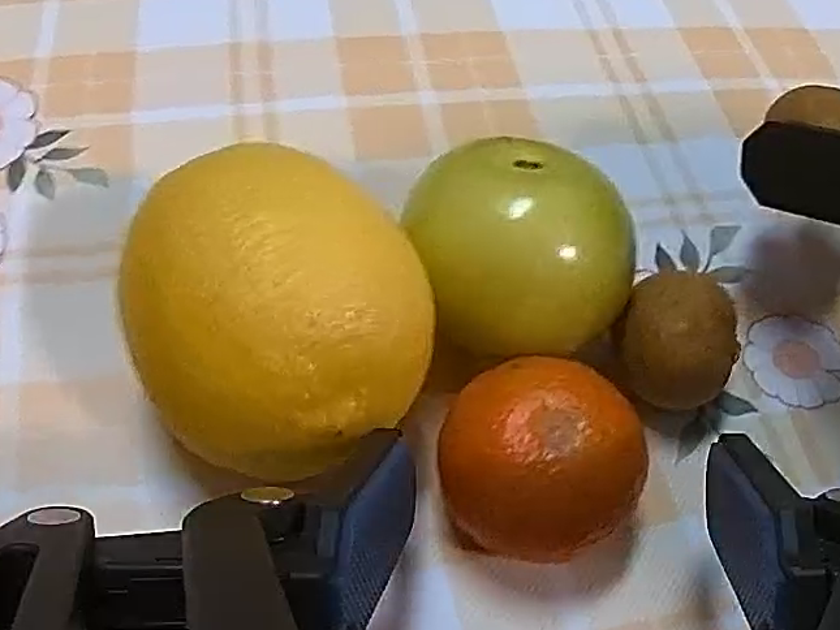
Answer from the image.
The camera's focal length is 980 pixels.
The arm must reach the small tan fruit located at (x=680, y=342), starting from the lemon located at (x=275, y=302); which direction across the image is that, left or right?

Right

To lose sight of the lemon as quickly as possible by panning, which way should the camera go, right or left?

Right

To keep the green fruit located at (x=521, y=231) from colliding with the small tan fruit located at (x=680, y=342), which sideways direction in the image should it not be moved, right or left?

Right

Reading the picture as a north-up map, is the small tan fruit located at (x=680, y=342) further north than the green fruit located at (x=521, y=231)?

No

